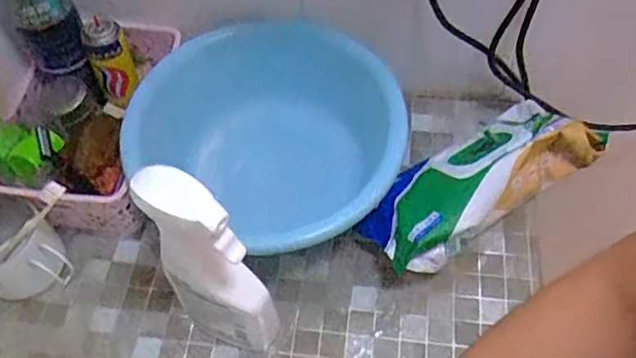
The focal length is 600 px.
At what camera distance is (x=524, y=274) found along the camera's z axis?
62.5 cm

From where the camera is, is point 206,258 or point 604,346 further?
point 206,258

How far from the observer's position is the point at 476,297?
61.6cm

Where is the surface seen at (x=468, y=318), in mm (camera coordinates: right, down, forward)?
(151, 140, 606)

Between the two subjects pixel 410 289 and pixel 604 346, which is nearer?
pixel 604 346

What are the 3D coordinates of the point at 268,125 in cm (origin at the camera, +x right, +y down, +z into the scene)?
(-6.3, -6.8, 76.6)

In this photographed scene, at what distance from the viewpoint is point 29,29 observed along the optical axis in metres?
0.60

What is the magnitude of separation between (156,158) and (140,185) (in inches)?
15.20

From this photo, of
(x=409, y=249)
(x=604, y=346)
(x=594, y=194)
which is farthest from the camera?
(x=594, y=194)

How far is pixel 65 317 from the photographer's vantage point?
0.62 m

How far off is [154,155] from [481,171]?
1.399 feet

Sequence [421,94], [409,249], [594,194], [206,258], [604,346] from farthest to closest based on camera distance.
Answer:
[594,194]
[421,94]
[409,249]
[206,258]
[604,346]

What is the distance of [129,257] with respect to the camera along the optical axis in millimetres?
646

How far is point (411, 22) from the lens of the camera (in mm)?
651

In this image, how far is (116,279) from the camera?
637mm

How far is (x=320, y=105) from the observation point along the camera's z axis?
72.2cm

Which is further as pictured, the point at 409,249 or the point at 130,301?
the point at 130,301

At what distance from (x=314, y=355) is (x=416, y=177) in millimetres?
200

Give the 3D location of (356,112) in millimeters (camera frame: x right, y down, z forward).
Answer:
(46, -79, 713)

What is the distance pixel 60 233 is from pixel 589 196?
70.9 cm

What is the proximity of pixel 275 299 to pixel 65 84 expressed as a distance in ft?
1.05

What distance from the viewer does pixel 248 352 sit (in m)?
0.59

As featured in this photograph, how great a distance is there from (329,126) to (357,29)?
120 millimetres
